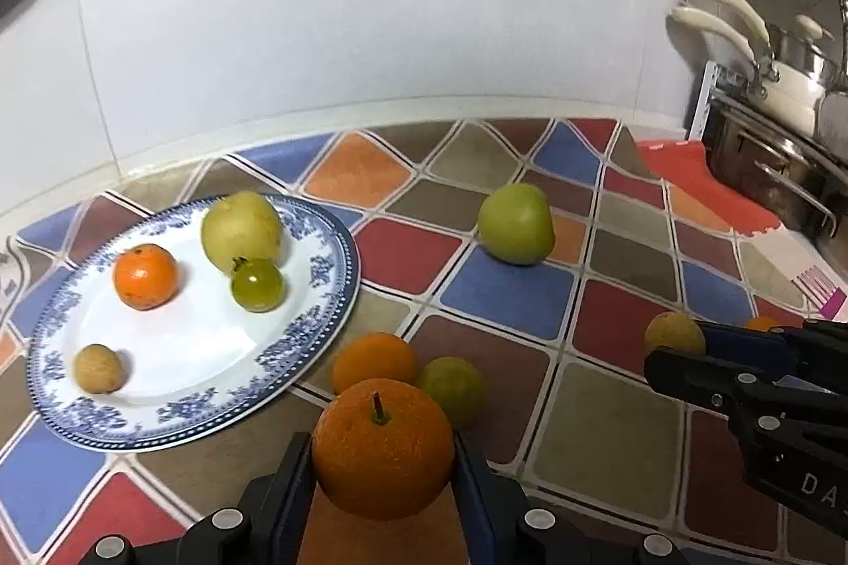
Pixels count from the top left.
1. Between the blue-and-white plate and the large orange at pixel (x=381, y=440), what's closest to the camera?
the large orange
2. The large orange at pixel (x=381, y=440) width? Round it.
about 4 cm
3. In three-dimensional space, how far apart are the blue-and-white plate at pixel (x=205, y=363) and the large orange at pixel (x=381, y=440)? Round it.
about 13 cm
